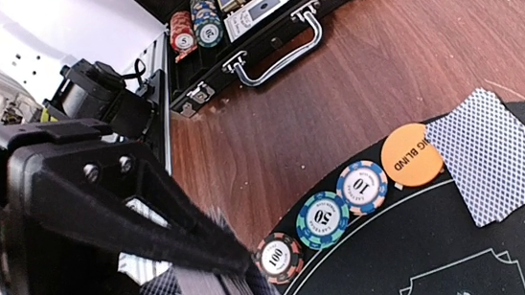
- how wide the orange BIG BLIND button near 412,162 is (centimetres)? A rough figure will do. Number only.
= 4
